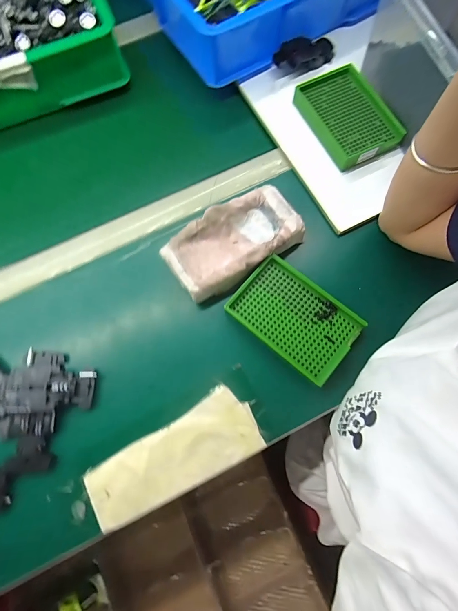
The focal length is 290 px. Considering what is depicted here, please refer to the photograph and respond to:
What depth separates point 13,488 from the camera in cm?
30.8

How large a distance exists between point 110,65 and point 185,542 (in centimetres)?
76.8

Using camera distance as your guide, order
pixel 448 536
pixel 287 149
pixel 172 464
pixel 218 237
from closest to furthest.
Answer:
1. pixel 448 536
2. pixel 172 464
3. pixel 218 237
4. pixel 287 149

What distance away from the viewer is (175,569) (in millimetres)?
480

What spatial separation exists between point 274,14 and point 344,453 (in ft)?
1.666

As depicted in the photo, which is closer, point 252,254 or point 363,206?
point 252,254

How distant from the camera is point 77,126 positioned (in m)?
0.448

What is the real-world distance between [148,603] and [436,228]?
67.9 centimetres

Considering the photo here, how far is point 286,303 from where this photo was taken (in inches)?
13.43

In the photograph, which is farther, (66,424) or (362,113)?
(362,113)

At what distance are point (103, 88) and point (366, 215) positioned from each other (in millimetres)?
441

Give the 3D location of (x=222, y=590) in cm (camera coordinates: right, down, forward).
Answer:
(-1.0, 45.6, 46.0)

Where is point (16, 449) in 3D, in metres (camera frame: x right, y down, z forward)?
(-0.232, 0.158, 0.314)

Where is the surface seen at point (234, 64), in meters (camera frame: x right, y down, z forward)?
(0.007, -0.346, 0.412)

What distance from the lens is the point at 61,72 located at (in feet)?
1.316

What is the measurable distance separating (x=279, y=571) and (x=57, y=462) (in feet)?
1.387

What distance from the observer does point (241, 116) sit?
44.6 centimetres

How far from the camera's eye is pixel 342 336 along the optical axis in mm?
330

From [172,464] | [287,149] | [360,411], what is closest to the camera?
[360,411]

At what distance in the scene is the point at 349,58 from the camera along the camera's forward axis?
43.2 cm

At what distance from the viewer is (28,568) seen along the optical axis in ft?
0.950

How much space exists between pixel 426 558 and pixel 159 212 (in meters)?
0.405

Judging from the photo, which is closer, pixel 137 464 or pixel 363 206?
pixel 137 464
